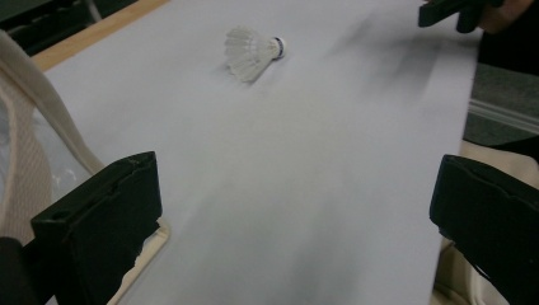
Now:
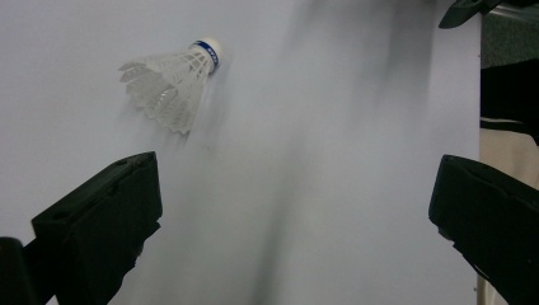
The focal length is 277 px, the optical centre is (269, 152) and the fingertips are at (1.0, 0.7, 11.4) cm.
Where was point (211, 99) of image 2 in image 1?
[272, 72]
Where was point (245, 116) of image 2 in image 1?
[291, 82]
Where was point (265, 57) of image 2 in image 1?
[313, 58]
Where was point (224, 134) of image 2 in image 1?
[275, 88]
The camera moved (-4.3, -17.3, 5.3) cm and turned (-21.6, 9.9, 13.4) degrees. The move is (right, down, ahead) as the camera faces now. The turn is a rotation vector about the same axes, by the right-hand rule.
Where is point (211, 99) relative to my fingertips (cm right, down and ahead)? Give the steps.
Same point in image 1: (272, 72)
Lens distortion: small
Corrected for the turn = (272, 72) rotated by (21.6, -9.9, -13.4) degrees = (181, -56)
Disparity in y = -56 − 99 = -155 px
Pixels from centre = -56 − 152 = -208 px
Depth = (focal length × move down − pixels from centre × move ahead) / disparity = (277 × (-17.3) − (-208) × 5.3) / (-155) = (-4792.1 − (-1102.4)) / (-155) = -3689.7 / (-155) = 23.8 cm
Right of the camera = (x − centre x) × depth / focal length = (211 − 269) × 23.8 / 277 = -5.0 cm
Down from the camera = (y − centre y) × depth / focal length = (99 − 152) × 23.8 / 277 = -4.6 cm
From the fingertips = (right, down, depth) − fingertips = (-5.0, -4.6, 23.8) − (1.0, 0.7, 11.4) = (-6.0, -5.3, 12.4) cm
Between the fingers? no
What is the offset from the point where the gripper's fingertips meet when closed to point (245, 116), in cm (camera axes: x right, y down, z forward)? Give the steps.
Same point in image 1: (291, 82)
Lens distortion: small
Corrected for the turn = (291, 82) rotated by (21.6, -9.9, -13.4) degrees = (208, -46)
Disparity in y = -46 − 116 = -162 px
Pixels from centre = -46 − 152 = -198 px
Depth = (focal length × move down − pixels from centre × move ahead) / disparity = (277 × (-17.3) − (-198) × 5.3) / (-162) = (-4792.1 − (-1049.4)) / (-162) = -3742.7 / (-162) = 23.1 cm
Right of the camera = (x − centre x) × depth / focal length = (245 − 269) × 23.1 / 277 = -2.0 cm
Down from the camera = (y − centre y) × depth / focal length = (116 − 152) × 23.1 / 277 = -3.0 cm
From the fingertips = (right, down, depth) − fingertips = (-2.0, -3.0, 23.1) − (1.0, 0.7, 11.4) = (-3.0, -3.7, 11.7) cm
Between the fingers? no
